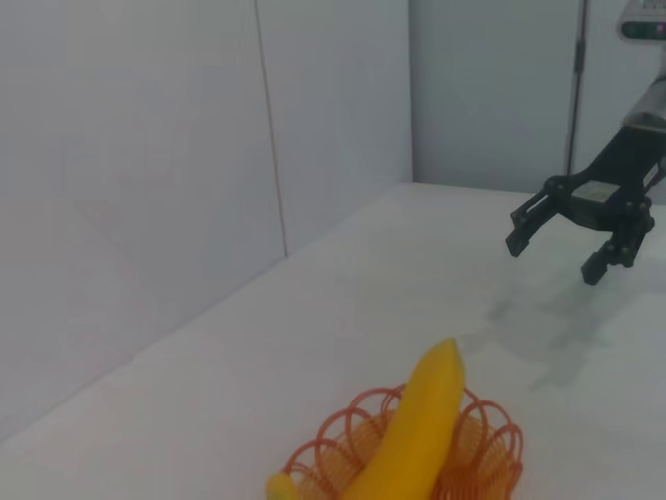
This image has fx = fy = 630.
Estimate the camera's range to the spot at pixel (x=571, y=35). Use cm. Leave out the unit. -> 89.4
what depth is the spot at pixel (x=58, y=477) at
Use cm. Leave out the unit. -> 45.7
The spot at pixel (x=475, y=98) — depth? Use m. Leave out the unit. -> 0.997
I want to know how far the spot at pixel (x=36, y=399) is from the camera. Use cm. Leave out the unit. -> 51.2
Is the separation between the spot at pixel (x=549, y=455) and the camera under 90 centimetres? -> Yes.
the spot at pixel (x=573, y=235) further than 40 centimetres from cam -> Yes.
